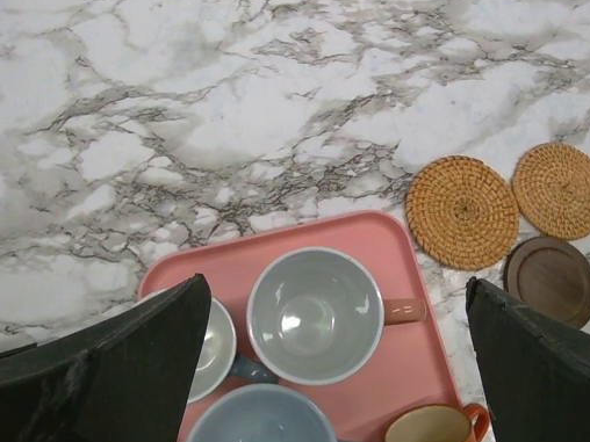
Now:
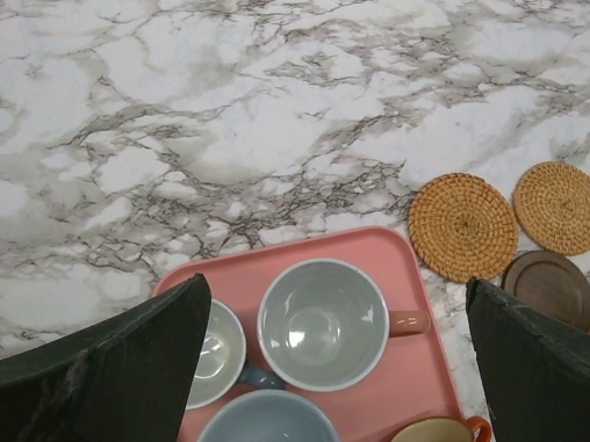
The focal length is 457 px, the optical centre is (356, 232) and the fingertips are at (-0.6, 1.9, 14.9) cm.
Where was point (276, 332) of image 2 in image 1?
[268, 323]
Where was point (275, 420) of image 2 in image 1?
[269, 413]
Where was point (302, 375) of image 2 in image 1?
[295, 368]
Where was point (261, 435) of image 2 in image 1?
[255, 428]
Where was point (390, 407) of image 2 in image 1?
[386, 395]
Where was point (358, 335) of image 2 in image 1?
[352, 326]
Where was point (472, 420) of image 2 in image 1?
[469, 407]
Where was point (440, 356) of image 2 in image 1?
[437, 343]
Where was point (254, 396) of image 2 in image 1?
[246, 391]
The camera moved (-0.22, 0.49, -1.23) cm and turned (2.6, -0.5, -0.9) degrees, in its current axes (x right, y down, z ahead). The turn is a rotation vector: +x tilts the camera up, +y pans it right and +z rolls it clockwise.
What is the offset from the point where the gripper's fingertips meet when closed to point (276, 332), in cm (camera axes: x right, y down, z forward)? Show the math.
Same point in image 1: (268, 323)
Lens distortion: small, but there's too little parallax to triangulate reliably
Depth by eye ≈ 29.8 cm
Right of the camera = (x - centre x) * depth / focal length = (276 - 356) * 29.8 / 457 = -5.2 cm
Down from the camera = (y - centre y) * depth / focal length = (332 - 232) * 29.8 / 457 = 6.5 cm
From the fingertips = (right, down, depth) - fingertips = (-5.2, 6.5, 29.8) - (-0.6, 1.9, 14.9) = (-4.6, 4.6, 14.9) cm
Would closing now pinch that exact spot? no
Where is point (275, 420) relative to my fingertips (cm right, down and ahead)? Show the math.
Same point in image 1: (269, 413)
Lens distortion: small
Without the rotation = (269, 413) rotated by (-2.6, 0.5, 0.9) degrees = (268, 436)
Disparity in y = 436 - 420 = 16 px
Pixels from centre = 436 - 232 = 204 px
Depth = (focal length * move down - pixels from centre * move ahead) / disparity = (457 * 0.49 - 204 * (-1.23)) / 16 = (223.93 - (-250.92)) / 16 = 474.85 / 16 = 29.7 cm
Right of the camera = (x - centre x) * depth / focal length = (275 - 356) * 29.7 / 457 = -5.3 cm
Down from the camera = (y - centre y) * depth / focal length = (420 - 232) * 29.7 / 457 = 12.2 cm
From the fingertips = (right, down, depth) - fingertips = (-5.3, 12.2, 29.7) - (-0.6, 1.9, 14.9) = (-4.7, 10.3, 14.8) cm
Would closing now pinch that exact spot? no
